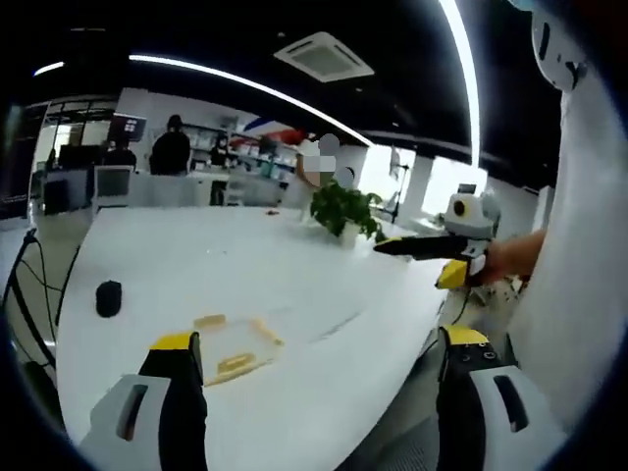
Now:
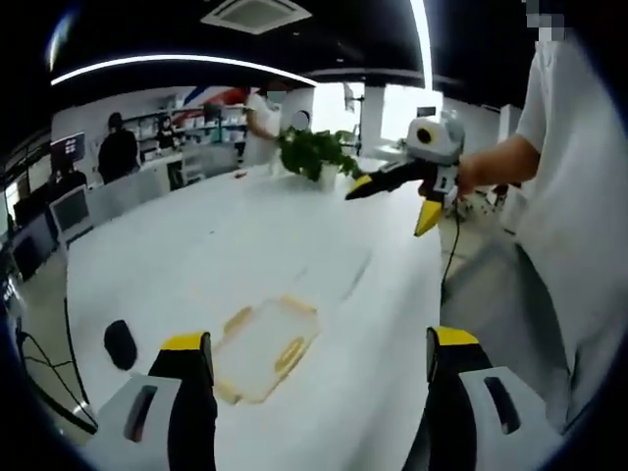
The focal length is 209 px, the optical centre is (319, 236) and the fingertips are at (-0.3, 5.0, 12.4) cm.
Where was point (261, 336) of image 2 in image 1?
[223, 342]
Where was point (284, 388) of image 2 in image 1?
[220, 388]
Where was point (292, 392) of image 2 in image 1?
[227, 397]
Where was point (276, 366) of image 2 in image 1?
[219, 366]
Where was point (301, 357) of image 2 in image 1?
[248, 372]
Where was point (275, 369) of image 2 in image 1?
[218, 368]
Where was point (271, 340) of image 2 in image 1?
[229, 349]
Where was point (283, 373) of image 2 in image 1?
[225, 376]
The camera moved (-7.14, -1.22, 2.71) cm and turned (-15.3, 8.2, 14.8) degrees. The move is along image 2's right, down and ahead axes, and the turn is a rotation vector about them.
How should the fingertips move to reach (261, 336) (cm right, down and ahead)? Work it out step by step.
In image 1: (223, 342)
Lens distortion: too large to triangulate
Depth by eye ≈ 28.1 cm
Right of the camera ≈ -8.7 cm
Down from the camera ≈ 15.1 cm
From the fingertips = (right, down, depth) − fingertips = (-8.7, 15.1, 28.1) − (-0.3, 5.0, 12.4) = (-8.4, 10.1, 15.7) cm
Would closing now pinch that exact spot? no
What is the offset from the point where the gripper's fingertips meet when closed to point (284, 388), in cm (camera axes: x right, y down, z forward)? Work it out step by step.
In image 1: (220, 388)
Lens distortion: too large to triangulate
Depth by eye ≈ 21.2 cm
Right of the camera ≈ -4.5 cm
Down from the camera ≈ 19.4 cm
From the fingertips = (right, down, depth) − fingertips = (-4.5, 19.4, 21.2) − (-0.3, 5.0, 12.4) = (-4.2, 14.4, 8.8) cm
Would closing now pinch that exact spot? no
